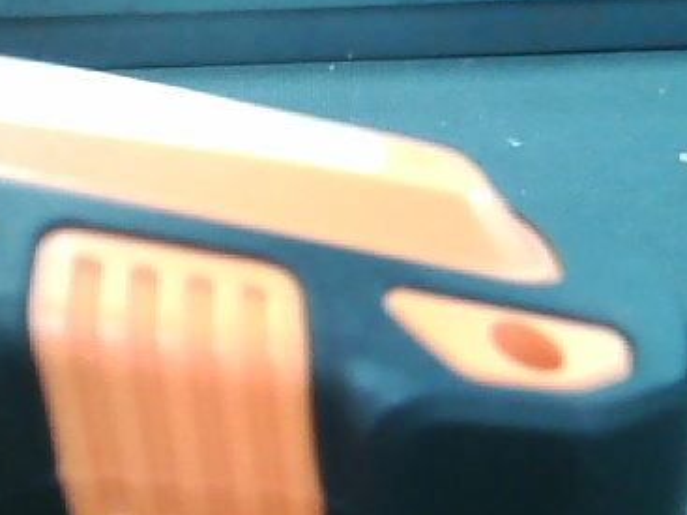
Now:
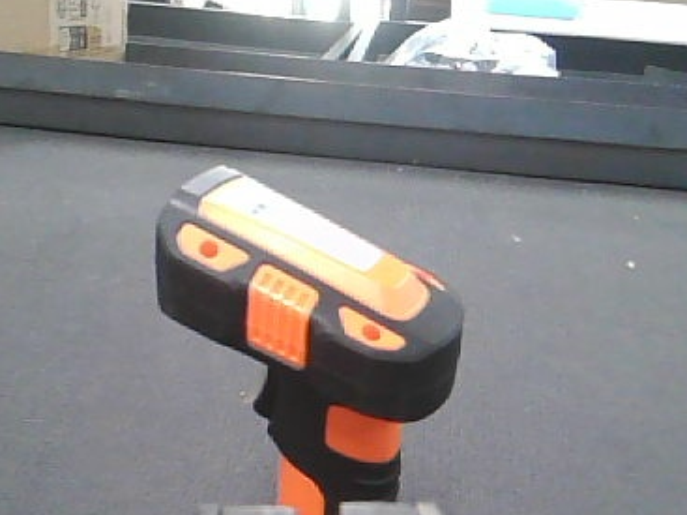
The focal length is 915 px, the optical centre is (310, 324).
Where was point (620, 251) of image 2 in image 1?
[662, 141]
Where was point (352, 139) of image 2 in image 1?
[262, 35]
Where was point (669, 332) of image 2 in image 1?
out of view
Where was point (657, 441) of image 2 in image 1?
out of view
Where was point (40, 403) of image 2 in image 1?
out of view
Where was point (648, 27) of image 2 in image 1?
out of view
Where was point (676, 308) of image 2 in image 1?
out of view
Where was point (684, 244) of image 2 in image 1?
out of view
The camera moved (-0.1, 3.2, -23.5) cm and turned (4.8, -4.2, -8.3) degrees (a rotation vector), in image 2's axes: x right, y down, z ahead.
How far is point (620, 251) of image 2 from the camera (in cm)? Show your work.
Same point in image 1: (662, 141)
Lens distortion: small
Without the rotation = (662, 141) rotated by (-4.8, 4.2, 8.3) degrees = (755, 273)
Disparity in x = 755 - 620 = 135 px
Pixels from centre = 755 - 310 = 445 px
Depth = (focal length * move right - pixels from centre * move ahead) / disparity = (915 * (-0.1) - 445 * (-23.5)) / 135 = (-91.5 - (-10457.5)) / 135 = 10366 / 135 = 76.8 cm
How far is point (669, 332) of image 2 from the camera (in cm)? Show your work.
Same point in image 1: out of view, so can't triangulate
Estimated depth ~ 65.0 cm
